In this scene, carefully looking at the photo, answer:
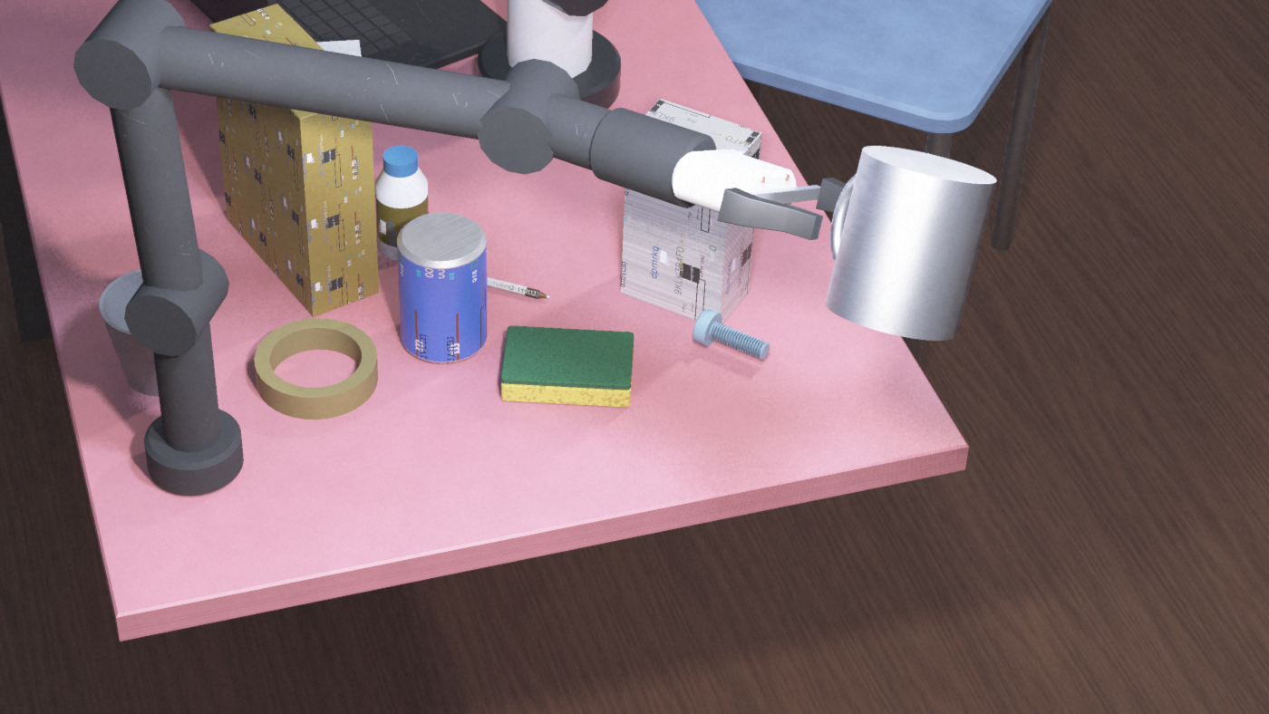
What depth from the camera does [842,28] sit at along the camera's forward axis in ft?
9.56

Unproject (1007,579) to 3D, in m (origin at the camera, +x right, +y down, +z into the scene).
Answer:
(0.435, 0.259, 2.877)

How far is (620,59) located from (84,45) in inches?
30.92

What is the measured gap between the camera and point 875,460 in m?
2.01

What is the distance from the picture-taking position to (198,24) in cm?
246.3

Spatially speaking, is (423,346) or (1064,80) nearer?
(423,346)

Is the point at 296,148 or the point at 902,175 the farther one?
the point at 296,148

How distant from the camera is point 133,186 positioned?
1776mm

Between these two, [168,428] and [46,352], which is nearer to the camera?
[168,428]

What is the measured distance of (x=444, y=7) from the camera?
247.9cm

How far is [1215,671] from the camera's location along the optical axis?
2.78 m

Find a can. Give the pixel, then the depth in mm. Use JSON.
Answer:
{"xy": [442, 287], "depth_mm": 2025}

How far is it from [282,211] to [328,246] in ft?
0.17

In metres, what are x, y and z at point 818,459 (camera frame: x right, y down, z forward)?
(0.150, 0.084, 2.009)

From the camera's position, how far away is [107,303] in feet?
6.63

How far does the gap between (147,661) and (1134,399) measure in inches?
49.98

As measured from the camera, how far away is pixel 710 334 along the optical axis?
210.0 cm

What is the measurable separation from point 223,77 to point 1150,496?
1609 millimetres
